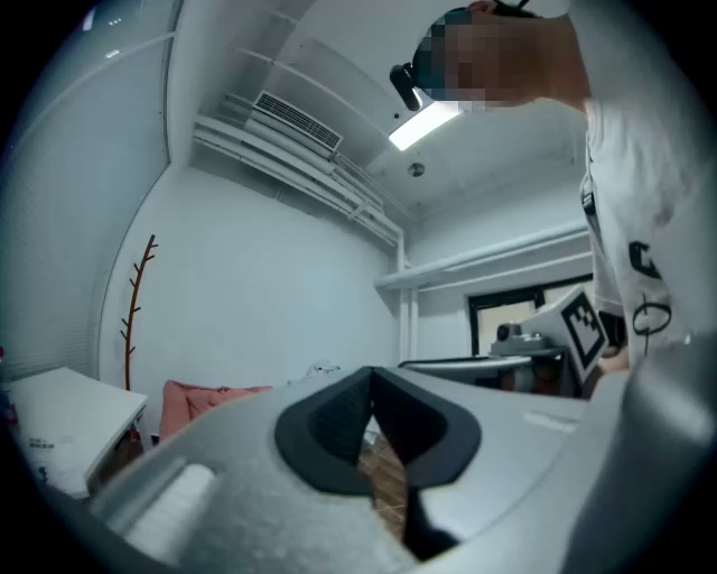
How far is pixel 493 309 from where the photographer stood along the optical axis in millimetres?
1830

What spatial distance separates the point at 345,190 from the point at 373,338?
1.854 m

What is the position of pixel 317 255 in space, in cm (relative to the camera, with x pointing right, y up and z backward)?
(-52.5, 35.9, -189.7)

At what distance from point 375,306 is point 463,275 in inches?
47.55

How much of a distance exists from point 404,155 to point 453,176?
707mm

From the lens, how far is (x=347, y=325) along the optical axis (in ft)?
6.564

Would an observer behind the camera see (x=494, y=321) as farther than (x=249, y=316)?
Yes

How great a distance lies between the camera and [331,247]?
204.6 centimetres

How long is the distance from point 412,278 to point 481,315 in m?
1.057

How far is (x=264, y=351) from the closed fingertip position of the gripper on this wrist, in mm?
1618

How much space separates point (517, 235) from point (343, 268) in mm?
2103

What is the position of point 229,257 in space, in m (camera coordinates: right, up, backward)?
(-1.197, 0.258, -1.272)

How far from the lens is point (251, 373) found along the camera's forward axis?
122.8 cm

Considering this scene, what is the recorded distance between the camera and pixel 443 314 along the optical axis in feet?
6.739

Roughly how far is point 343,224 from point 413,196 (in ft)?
3.757

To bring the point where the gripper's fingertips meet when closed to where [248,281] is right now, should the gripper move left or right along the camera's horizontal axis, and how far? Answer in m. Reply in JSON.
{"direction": "left", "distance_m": 1.049}

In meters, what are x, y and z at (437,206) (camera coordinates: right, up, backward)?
(1.122, 1.201, -2.308)

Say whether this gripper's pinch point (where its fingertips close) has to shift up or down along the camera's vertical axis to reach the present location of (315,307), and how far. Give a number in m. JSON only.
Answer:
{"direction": "down", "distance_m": 0.178}

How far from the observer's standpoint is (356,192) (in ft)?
5.799

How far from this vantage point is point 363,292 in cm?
226.8

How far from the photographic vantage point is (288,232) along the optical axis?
170.2 cm

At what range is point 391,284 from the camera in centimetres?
224.1

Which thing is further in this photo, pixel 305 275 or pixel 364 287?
pixel 364 287

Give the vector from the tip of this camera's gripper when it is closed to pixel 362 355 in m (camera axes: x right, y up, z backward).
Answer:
(-0.018, -0.832, -1.941)

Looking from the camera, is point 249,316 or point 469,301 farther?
point 469,301
